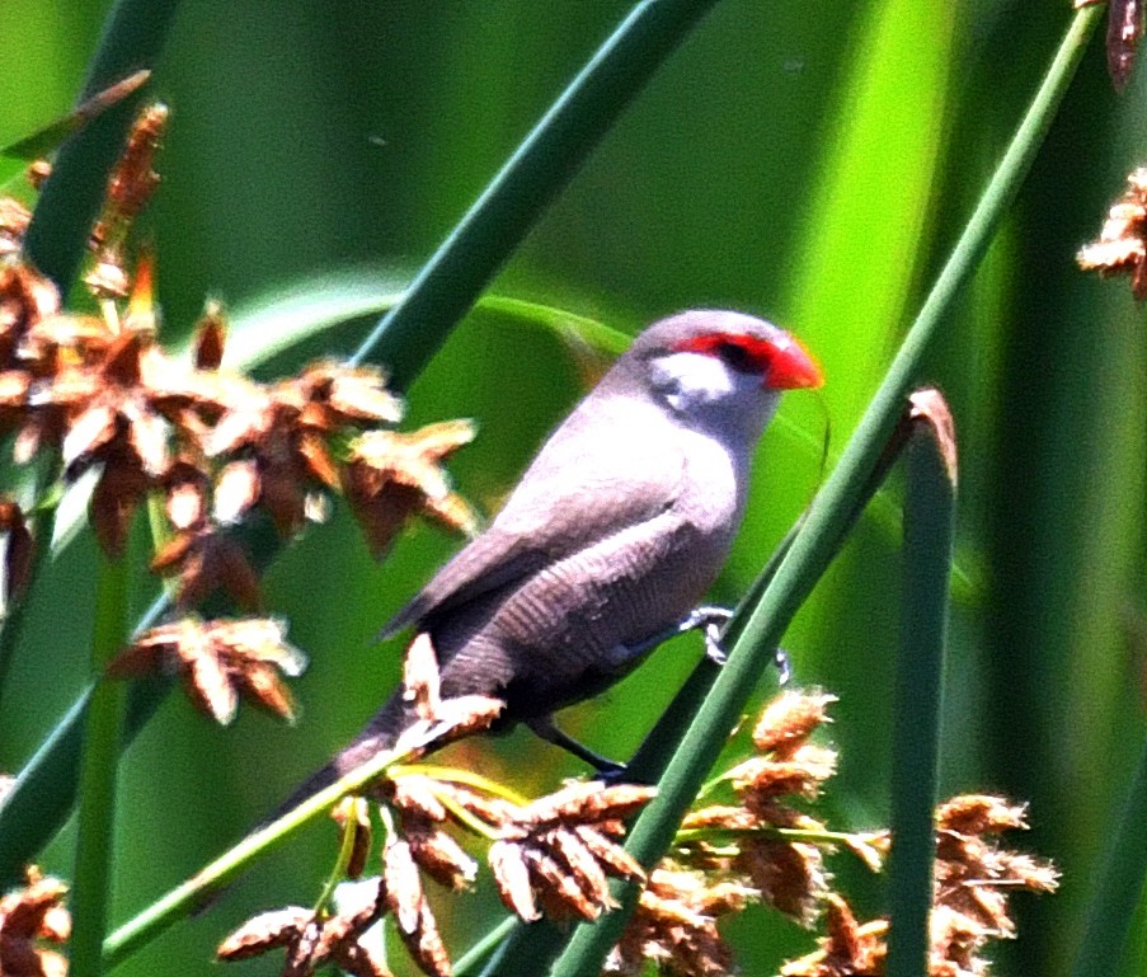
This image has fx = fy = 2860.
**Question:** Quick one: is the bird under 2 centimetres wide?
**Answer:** no

